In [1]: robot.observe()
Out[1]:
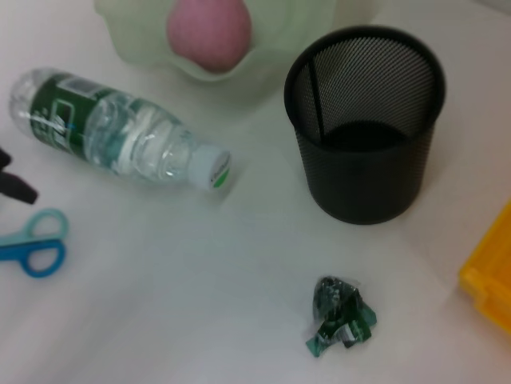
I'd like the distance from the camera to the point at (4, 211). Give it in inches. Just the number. 15.5
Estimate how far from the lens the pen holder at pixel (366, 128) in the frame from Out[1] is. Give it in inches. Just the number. 13.9
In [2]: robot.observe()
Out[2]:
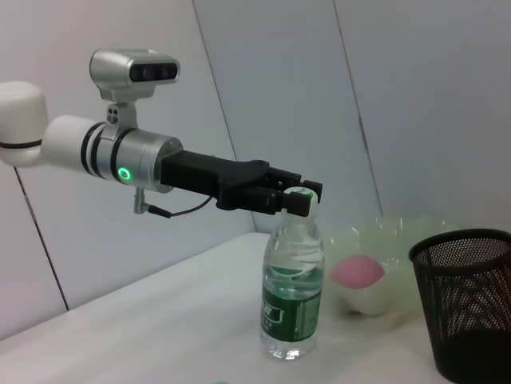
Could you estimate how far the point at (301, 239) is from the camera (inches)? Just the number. 17.7
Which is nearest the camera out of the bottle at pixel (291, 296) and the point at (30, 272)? bottle at pixel (291, 296)
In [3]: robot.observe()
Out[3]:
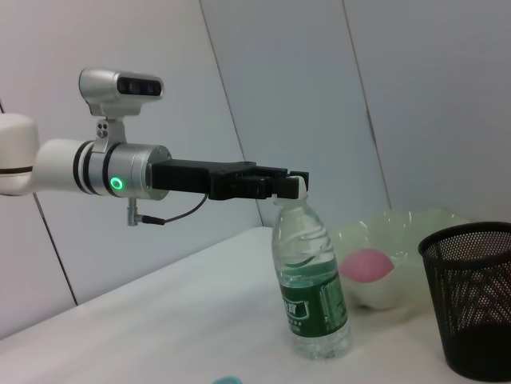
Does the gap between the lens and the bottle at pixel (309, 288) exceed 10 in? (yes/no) Yes
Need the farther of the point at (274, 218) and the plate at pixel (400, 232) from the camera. point at (274, 218)
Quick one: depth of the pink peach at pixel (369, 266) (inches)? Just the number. 20.8
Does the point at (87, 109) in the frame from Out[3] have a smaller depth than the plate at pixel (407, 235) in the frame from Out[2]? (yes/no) No
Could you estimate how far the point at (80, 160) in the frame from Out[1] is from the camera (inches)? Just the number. 15.8
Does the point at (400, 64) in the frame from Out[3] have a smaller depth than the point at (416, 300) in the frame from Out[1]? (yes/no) No
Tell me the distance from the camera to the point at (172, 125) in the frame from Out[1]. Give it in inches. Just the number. 13.4
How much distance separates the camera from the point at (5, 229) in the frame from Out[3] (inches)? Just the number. 31.3
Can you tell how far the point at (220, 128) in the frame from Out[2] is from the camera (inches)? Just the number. 39.8
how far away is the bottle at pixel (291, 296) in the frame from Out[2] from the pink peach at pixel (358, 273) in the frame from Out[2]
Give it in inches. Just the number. 4.2
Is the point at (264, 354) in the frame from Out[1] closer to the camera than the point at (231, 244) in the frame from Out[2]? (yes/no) Yes
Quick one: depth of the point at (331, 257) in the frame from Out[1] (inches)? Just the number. 12.8
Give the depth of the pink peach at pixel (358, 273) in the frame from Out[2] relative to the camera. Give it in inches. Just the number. 20.9
